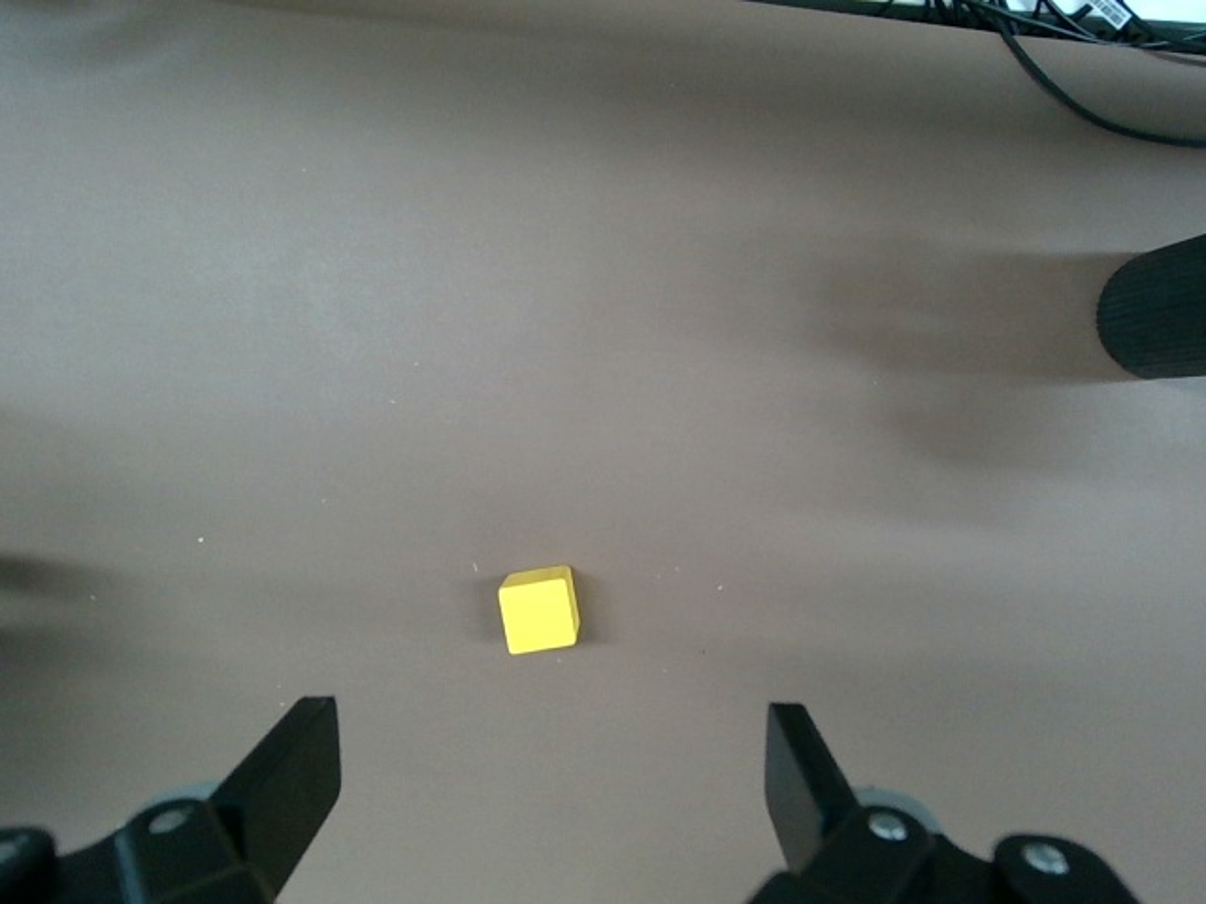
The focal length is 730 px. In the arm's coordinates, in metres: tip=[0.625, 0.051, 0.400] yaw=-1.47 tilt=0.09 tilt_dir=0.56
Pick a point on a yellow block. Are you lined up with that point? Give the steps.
Yellow block: at (537, 601)
Where the gripper would land: (610, 514)
Offset right in the picture: about -0.051 m
Offset up in the picture: about -0.055 m
Picture right, in the arm's axes = (cos(yaw), sin(yaw)) = (cos(-1.47), sin(-1.47)) = (0.101, -0.995)
Picture up, in the arm's axes = (-sin(yaw), cos(yaw)) = (0.995, 0.101)
Move = offset right * picture right + offset up * picture up = -0.051 * (0.101, -0.995) + (-0.055) * (0.995, 0.101) = (-0.060, 0.045) m
New position = tip + move = (0.625, 0.051) + (-0.060, 0.045) = (0.565, 0.096) m
Distance to move = sqrt((-0.060)^2 + 0.045^2) = 0.075 m
Lined up (within 0.02 m)? 0.075 >= 0.02, so no
